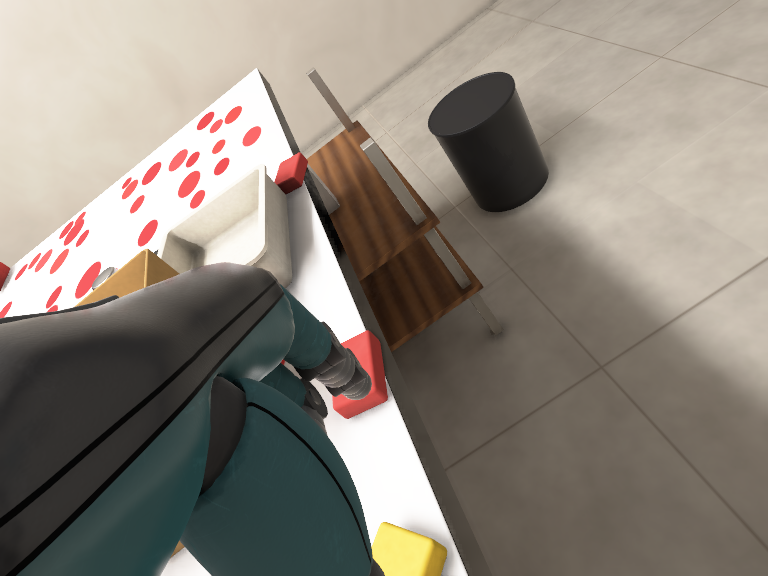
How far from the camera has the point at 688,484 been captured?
883 millimetres

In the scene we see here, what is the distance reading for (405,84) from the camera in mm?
2573

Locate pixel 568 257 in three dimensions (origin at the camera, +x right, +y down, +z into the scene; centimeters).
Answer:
(48.0, -7.9, 133.1)

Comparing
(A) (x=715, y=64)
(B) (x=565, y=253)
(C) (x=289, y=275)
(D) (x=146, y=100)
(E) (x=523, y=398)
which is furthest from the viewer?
(D) (x=146, y=100)

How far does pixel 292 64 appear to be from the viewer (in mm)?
2495

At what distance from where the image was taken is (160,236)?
30.99 inches

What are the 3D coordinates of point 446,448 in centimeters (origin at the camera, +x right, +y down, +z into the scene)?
(14.4, 36.9, 117.8)

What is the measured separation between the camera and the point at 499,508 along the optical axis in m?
1.029

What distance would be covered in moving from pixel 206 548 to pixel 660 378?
43.61 inches

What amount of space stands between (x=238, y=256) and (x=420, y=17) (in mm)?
2380

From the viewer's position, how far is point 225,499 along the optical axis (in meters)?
0.081

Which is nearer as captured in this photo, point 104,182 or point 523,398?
point 523,398

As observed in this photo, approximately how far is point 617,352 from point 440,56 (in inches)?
77.17

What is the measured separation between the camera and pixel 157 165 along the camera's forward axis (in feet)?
3.520

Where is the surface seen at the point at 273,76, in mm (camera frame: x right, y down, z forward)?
(-540, -1034, 2500)

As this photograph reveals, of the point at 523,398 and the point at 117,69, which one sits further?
the point at 117,69

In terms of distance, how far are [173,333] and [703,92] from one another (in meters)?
1.734

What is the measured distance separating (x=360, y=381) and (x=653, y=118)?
1.590 metres

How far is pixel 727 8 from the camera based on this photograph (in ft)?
5.262

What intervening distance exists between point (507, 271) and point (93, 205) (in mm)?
1043

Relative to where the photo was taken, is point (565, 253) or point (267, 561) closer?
point (267, 561)

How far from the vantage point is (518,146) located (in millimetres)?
1432

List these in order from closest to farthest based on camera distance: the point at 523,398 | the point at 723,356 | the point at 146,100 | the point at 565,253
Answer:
the point at 723,356, the point at 523,398, the point at 565,253, the point at 146,100
